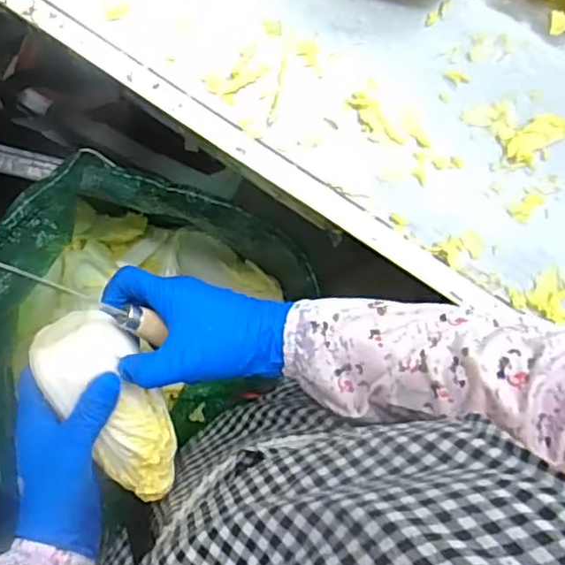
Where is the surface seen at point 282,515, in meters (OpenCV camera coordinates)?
(-0.004, 0.097, 0.285)

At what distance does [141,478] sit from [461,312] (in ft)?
0.79

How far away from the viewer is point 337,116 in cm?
51.3

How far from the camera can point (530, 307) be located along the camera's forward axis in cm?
52.3

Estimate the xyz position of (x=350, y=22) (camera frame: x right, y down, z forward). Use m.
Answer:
(0.049, -0.209, 0.517)

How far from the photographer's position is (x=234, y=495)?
353 mm

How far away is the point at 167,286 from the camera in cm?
43.3

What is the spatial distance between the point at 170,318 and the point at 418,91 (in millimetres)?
267

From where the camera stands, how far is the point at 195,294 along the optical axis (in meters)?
0.43

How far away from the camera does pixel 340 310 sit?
0.42 m

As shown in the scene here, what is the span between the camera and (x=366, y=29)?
51.9cm

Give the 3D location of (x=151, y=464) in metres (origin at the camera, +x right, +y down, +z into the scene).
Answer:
(-0.096, 0.126, 0.449)

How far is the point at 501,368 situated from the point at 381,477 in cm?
11.4

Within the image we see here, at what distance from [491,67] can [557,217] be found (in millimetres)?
126

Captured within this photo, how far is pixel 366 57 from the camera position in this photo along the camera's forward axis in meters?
0.52

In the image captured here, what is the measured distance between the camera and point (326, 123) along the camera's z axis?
1.678 feet

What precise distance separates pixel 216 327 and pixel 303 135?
0.584 ft
